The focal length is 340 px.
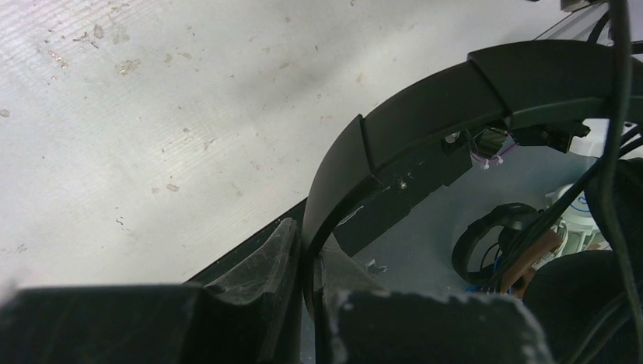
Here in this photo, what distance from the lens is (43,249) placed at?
319mm

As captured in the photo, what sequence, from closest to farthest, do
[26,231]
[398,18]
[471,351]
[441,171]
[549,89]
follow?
1. [471,351]
2. [549,89]
3. [26,231]
4. [398,18]
5. [441,171]

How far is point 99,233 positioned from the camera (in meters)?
0.338

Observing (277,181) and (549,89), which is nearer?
(549,89)

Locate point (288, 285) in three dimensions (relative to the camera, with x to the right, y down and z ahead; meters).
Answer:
(-0.009, 0.027, 0.088)

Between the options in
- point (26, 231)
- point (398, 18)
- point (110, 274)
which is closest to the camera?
point (26, 231)

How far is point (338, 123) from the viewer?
16.44 inches

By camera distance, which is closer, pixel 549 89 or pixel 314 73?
pixel 549 89

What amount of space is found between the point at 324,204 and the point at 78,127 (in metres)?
0.303

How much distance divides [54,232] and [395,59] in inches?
16.35

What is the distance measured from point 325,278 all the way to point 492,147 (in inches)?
22.15

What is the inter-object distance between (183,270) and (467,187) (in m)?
0.462

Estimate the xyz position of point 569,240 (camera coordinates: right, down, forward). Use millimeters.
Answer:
(465, 110, 625)

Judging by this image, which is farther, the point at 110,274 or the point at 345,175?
the point at 110,274

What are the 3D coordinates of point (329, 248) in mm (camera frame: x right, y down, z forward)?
(2, 21, 104)

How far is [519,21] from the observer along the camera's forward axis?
489 mm

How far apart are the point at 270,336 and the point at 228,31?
325mm

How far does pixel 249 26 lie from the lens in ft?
1.084

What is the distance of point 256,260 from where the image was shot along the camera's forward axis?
0.310 feet

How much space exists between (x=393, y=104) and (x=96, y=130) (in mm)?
313

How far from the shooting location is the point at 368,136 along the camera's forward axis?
86 millimetres

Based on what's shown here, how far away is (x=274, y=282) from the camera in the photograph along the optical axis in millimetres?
78

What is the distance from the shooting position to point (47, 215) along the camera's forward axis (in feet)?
1.019
